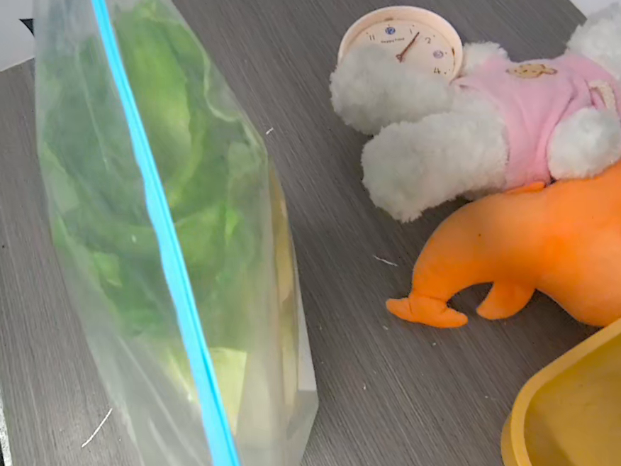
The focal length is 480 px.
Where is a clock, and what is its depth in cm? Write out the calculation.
Pixel: (412, 32)
Opposite edges: (349, 27), (462, 49)
Span in pixels = √((462 - 349)² + (49 - 27)²) = 115 px
True span ≈ 11.6 cm
Depth = focal length × true span / span in pixels = 480 × 11.6 / 115 = 48.4 cm
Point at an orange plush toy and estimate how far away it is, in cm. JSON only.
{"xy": [597, 242], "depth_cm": 33.1}
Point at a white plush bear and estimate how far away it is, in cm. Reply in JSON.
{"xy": [526, 123], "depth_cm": 36.6}
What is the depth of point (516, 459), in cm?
30.3
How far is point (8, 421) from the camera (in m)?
0.42
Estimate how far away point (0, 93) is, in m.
0.58
